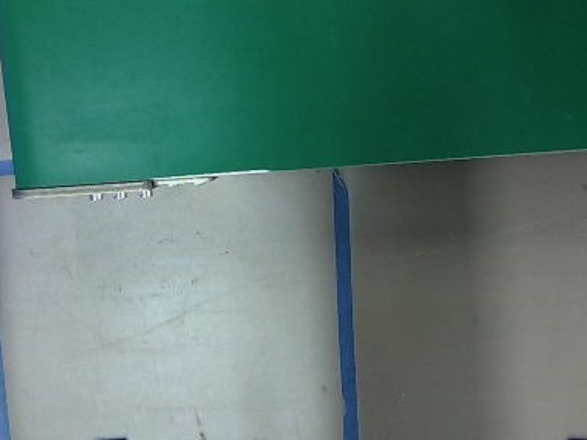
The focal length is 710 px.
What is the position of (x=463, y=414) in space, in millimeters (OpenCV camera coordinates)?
(117, 133, 491)

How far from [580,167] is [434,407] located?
7.41 inches

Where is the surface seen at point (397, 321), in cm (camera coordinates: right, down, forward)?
(7.0, 6.8, 48.2)

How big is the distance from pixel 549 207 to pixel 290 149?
0.621 feet

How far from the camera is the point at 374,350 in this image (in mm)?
485

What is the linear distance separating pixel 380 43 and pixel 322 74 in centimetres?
3.6

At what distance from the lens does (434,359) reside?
1.593ft

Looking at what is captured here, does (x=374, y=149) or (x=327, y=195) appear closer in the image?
(x=374, y=149)

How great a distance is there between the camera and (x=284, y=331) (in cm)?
48.4

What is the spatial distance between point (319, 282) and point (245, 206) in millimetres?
71

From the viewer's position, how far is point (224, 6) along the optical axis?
384mm

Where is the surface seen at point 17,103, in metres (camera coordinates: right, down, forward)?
(-0.153, -0.065, 0.393)

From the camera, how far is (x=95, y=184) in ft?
1.307

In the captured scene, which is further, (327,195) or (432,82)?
(327,195)

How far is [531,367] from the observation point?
48.6 cm

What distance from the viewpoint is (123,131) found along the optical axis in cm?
39.4

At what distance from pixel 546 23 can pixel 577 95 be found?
43mm

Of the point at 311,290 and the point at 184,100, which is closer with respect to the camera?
the point at 184,100

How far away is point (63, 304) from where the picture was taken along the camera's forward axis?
0.482 meters

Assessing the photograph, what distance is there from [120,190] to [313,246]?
0.452ft

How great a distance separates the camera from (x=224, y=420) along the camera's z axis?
1.620 ft
